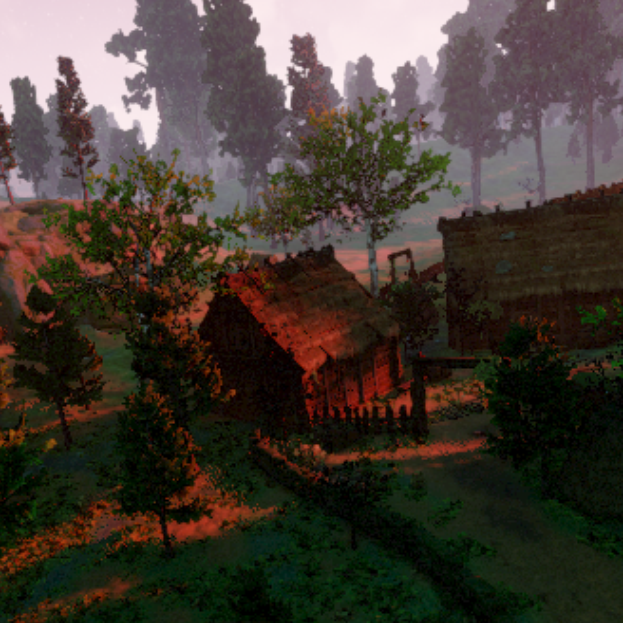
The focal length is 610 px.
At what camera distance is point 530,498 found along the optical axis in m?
22.0

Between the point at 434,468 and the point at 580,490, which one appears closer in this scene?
the point at 580,490

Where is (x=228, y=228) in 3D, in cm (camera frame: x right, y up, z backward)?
(-415, 388, -2946)

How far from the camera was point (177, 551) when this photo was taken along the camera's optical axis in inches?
798

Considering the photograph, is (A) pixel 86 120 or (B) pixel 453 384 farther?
(A) pixel 86 120

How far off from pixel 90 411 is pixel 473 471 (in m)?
24.3

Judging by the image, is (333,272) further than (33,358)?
Yes

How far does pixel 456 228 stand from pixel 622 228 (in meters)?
8.96

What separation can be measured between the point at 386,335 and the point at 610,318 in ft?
46.7

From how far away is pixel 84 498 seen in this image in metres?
24.2

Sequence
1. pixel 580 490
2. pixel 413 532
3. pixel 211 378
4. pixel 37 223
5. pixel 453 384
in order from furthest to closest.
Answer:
pixel 37 223 > pixel 453 384 > pixel 211 378 > pixel 580 490 > pixel 413 532

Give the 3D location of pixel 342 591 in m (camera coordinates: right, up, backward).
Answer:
(0.85, -8.34, -17.83)

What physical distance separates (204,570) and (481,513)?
9.67 m

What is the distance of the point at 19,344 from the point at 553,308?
30852 millimetres

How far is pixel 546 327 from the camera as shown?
20.9 meters

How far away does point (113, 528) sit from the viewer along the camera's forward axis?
2240 cm

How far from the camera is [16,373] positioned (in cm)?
3100

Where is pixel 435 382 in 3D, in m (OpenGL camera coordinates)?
(6.48, -4.08, -35.01)

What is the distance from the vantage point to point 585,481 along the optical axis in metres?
21.3

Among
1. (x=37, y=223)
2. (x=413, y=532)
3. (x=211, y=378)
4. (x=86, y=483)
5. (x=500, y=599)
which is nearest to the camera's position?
(x=500, y=599)

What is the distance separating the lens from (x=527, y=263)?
40.3m

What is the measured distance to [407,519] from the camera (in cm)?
2142

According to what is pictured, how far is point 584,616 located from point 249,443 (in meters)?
14.0
